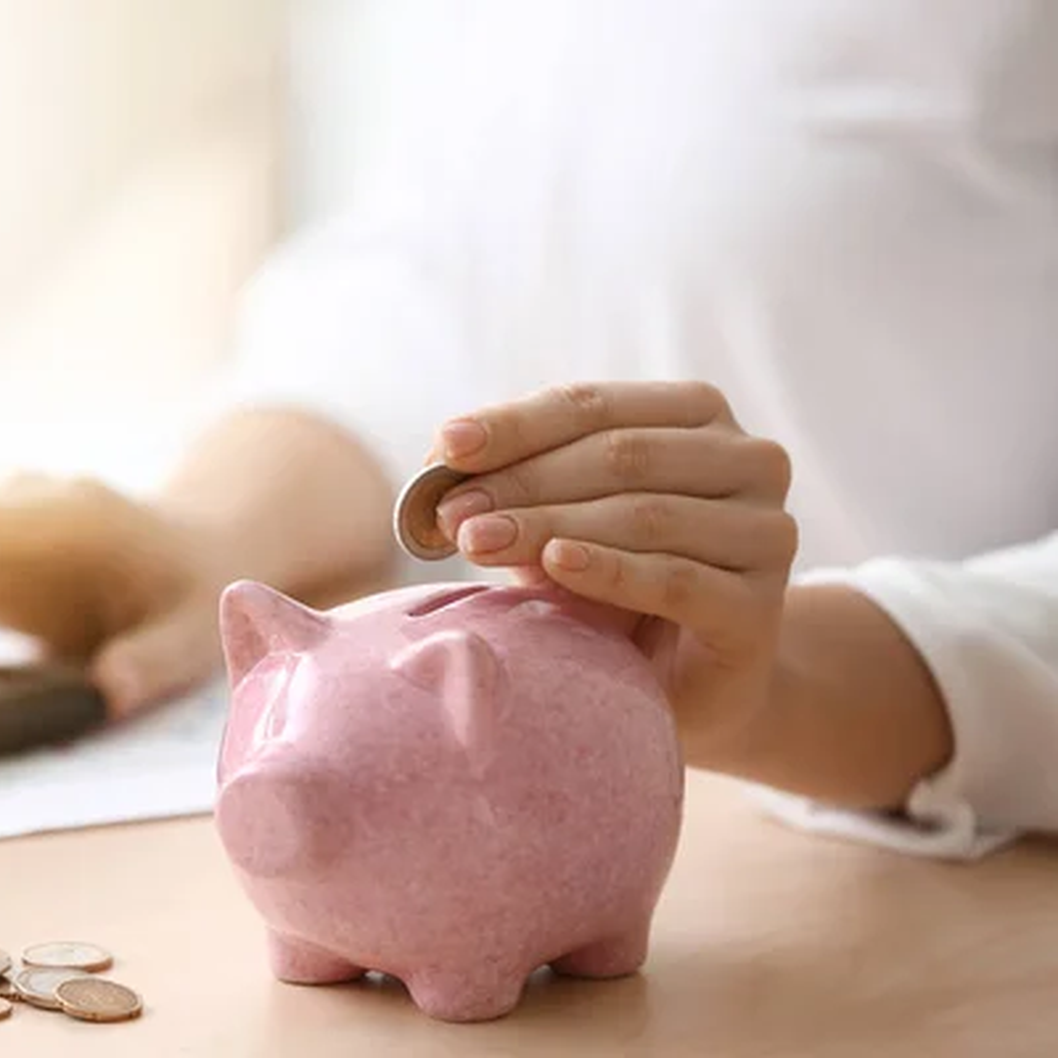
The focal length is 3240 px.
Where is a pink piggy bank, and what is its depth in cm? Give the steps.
Pixel: (448, 789)
Edge pixels: (231, 715), (670, 863)
Size in pixels = √((670 − 231)² + (863 − 715)²) = 463 px
Real size ≈ 10.6 cm
Distance from the camera = focal length × real size / size in pixels = 3240 × 10.6 / 463 = 74.2 cm
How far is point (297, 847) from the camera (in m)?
0.724
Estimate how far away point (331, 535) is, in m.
1.255
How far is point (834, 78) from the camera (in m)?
1.183
